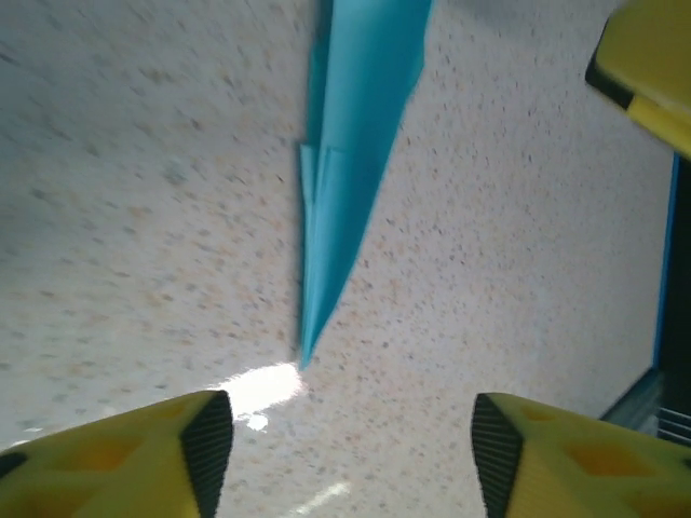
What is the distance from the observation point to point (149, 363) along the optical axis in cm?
14.9

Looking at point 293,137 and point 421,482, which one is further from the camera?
point 421,482

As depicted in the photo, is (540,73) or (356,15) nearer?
(356,15)

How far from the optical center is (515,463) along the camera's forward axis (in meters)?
0.071

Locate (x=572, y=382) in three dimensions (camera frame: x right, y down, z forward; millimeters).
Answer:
(226, 124, 415)

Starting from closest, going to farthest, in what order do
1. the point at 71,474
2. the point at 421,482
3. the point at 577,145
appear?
the point at 71,474, the point at 421,482, the point at 577,145

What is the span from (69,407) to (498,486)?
13.1 centimetres

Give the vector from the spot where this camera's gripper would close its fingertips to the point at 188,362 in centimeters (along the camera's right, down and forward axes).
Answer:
(-6.1, 0.5, 6.5)

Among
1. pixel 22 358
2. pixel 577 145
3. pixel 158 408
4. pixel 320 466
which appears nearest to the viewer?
pixel 158 408

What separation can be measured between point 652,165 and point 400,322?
455 mm

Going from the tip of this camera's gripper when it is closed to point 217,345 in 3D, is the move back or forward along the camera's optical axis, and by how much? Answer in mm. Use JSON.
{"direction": "forward", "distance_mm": 72}

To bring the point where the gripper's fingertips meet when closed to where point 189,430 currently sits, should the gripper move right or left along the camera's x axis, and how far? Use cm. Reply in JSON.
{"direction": "left", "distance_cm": 2.8}

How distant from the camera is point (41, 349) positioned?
0.419 feet

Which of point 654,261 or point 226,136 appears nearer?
point 226,136

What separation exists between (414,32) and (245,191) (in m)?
0.123

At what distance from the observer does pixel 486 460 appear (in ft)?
0.278

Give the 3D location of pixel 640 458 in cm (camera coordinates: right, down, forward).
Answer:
(4.5, 3.0, 6.3)

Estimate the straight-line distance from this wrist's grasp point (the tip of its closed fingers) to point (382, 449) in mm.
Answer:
164

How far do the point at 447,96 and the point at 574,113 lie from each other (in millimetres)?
173

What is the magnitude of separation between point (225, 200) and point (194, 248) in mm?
22

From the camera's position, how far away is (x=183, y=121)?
0.147 m

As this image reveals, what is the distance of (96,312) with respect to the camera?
0.136 meters

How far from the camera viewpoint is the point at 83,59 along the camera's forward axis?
126 millimetres

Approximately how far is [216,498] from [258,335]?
0.304 feet

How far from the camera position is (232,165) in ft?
0.527

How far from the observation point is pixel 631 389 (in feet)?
1.813

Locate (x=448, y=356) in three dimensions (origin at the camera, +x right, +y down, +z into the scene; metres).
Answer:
(0.066, 0.063, 0.268)
